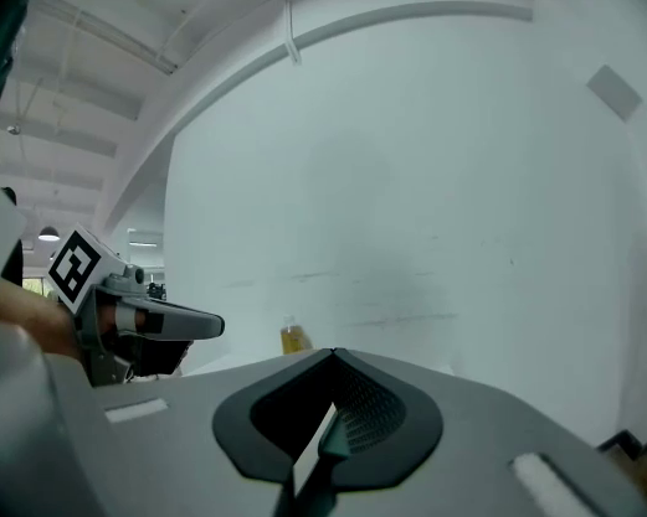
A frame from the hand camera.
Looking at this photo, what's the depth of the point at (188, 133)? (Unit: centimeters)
95.2cm
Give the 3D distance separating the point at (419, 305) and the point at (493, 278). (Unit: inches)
8.2in
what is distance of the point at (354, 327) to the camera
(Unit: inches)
19.9in
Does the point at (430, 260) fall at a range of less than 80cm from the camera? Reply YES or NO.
YES
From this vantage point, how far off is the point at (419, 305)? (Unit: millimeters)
439mm
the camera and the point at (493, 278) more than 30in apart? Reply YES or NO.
NO
